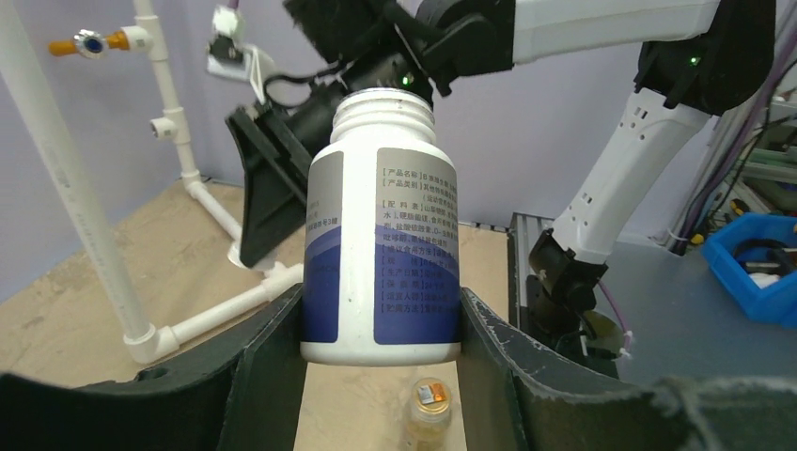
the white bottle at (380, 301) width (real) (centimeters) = 4.6
